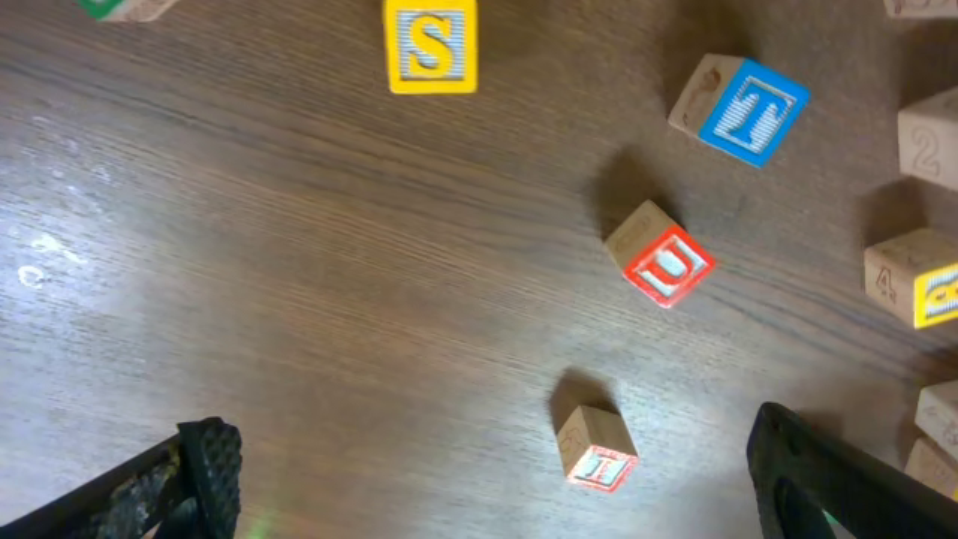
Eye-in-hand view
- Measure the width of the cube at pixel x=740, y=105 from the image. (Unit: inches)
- 1.6 inches
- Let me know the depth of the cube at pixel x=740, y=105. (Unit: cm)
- 17.4 centimetres
